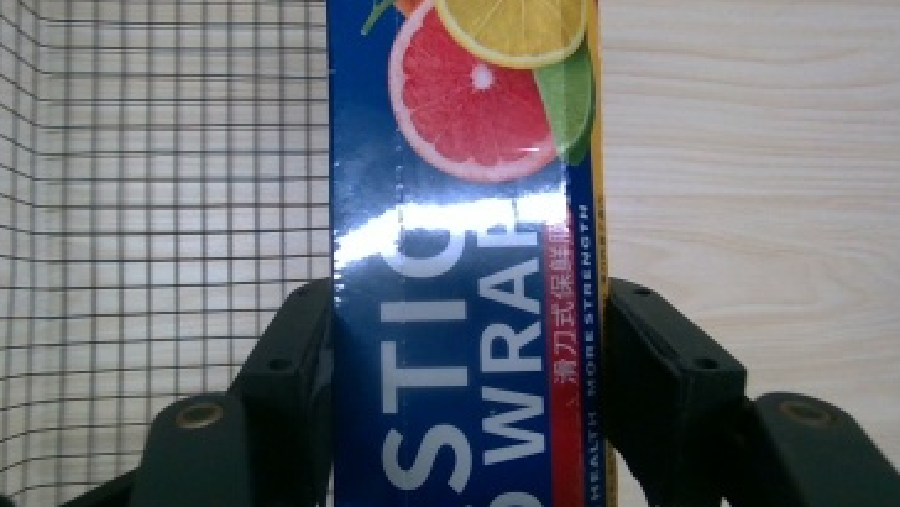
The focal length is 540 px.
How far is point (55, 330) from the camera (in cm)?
25.1
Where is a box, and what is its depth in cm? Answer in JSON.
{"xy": [473, 483], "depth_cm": 8.5}
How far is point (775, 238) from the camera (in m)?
0.290
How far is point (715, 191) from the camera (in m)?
0.288
